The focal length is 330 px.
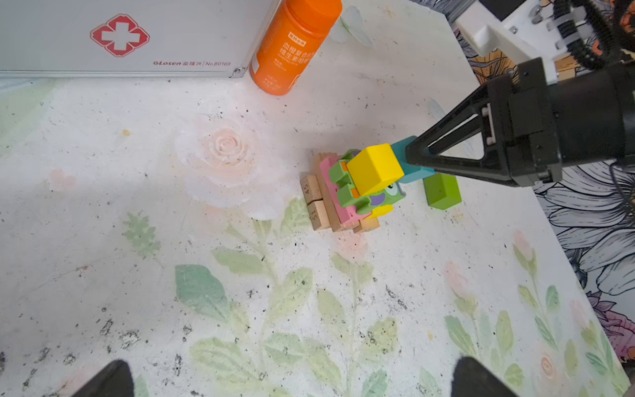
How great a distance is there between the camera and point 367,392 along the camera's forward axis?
295mm

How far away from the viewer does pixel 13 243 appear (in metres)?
0.199

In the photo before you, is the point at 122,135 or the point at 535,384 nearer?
the point at 122,135

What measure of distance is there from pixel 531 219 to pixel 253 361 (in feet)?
1.726

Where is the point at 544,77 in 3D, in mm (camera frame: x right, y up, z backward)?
(139, 70, -213)

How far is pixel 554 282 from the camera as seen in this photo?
1.768 feet

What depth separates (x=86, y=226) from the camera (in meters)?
0.225

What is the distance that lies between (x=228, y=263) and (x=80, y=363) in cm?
11.3

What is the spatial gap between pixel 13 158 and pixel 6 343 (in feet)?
0.375

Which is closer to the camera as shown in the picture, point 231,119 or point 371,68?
point 231,119

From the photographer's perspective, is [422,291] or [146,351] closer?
[146,351]

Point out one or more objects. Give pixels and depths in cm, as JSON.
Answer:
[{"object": "yellow cube", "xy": [374, 167], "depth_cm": 27.3}, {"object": "teal cube", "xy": [412, 170], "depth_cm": 29.8}]

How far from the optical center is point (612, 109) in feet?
0.693

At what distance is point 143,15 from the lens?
0.773 feet

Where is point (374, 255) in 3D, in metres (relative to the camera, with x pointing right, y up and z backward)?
(0.059, -0.057, -0.360)

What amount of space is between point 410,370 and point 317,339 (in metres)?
0.107

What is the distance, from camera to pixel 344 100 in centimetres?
43.4

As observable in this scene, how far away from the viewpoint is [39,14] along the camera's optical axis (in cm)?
20.0
